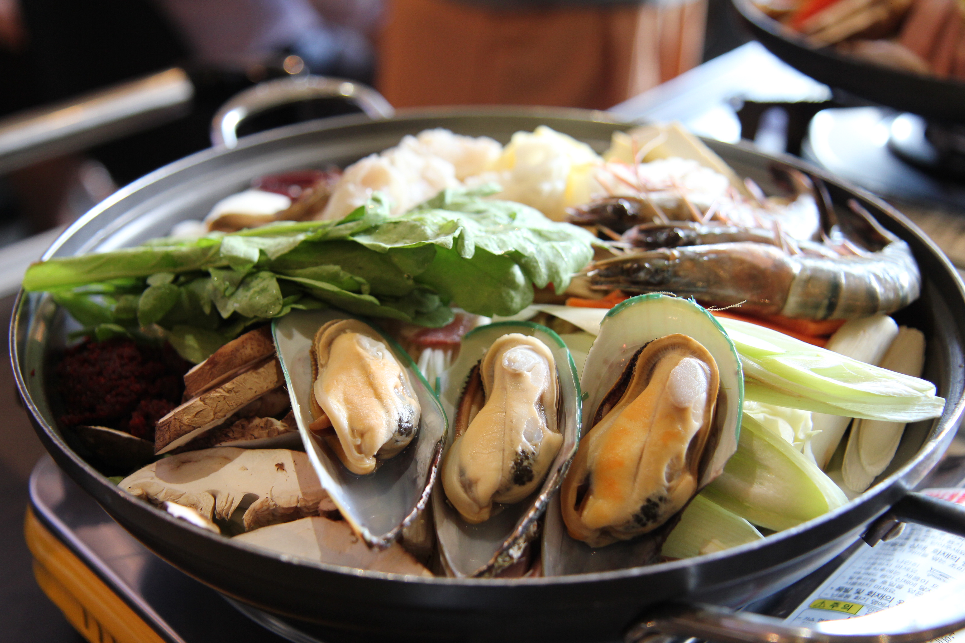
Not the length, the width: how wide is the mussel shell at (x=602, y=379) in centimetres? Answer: 4.6 cm.
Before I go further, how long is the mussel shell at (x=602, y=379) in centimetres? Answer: 8.5 cm.
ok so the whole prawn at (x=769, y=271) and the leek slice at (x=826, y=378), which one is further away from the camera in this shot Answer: The whole prawn.
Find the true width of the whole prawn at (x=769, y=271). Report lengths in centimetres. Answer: 2.8 cm.
